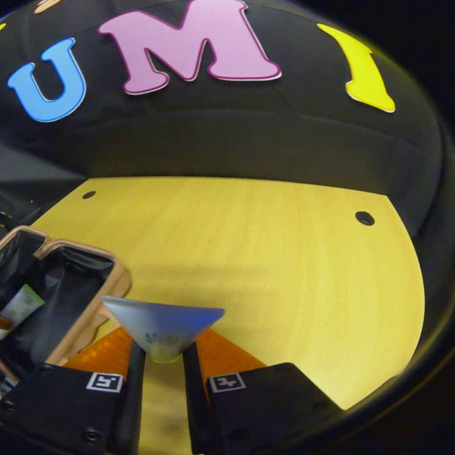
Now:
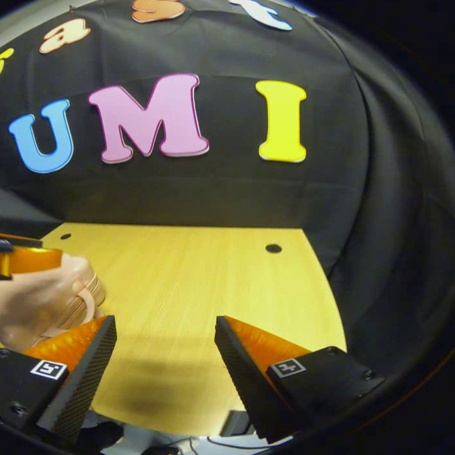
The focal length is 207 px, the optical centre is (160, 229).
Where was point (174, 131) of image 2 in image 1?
[227, 51]
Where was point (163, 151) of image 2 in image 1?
[214, 74]
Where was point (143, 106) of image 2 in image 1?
[176, 25]
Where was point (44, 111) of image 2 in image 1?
[45, 55]
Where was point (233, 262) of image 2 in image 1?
[319, 234]
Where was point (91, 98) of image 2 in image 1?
[102, 28]
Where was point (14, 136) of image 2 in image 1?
[14, 89]
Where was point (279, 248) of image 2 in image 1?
[371, 219]
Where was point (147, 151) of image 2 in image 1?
[190, 75]
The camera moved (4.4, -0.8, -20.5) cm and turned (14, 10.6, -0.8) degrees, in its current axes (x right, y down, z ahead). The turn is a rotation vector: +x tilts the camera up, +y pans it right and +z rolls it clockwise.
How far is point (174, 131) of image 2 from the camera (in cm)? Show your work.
Same point in image 1: (227, 51)
Lens distortion: too large to triangulate
Depth ≈ 56.9 cm
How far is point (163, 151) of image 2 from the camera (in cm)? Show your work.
Same point in image 1: (214, 74)
Lens distortion: too large to triangulate
Depth ≈ 62.0 cm
